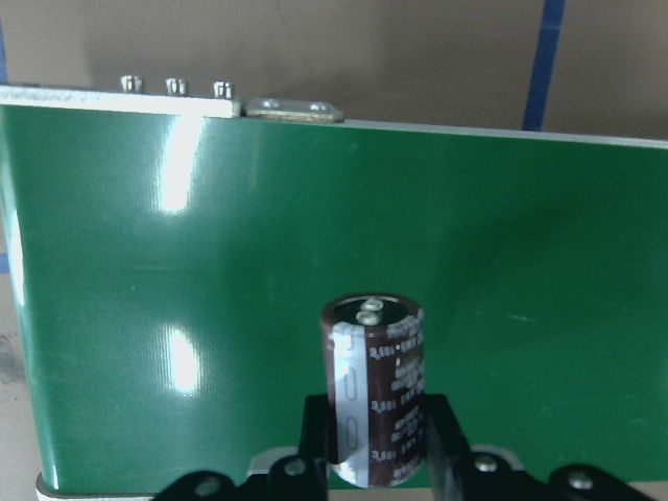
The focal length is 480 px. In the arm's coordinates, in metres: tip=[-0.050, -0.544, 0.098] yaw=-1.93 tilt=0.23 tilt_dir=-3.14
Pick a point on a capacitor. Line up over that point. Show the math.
Capacitor: at (372, 331)
Spot straight below the gripper: (374, 425)
Gap right in the picture ~ -0.004 m
Gap up in the picture ~ 0.045 m
Picture right, in the arm's axes = (cos(yaw), sin(yaw)) = (cos(-1.93), sin(-1.93)) = (-0.352, -0.936)
Picture up, in the arm's axes = (-sin(yaw), cos(yaw)) = (0.936, -0.352)
Move = gap right * picture right + gap up * picture up = -0.004 * (-0.352, -0.936) + 0.045 * (0.936, -0.352) = (0.044, -0.012) m
Goal = tip + move = (-0.050, -0.544) + (0.044, -0.012) = (-0.006, -0.556) m
Length of the move = sqrt(0.044**2 + (-0.012)**2) = 0.046 m
Lined up before moving (within 0.02 m)? 0.046 >= 0.02, so no
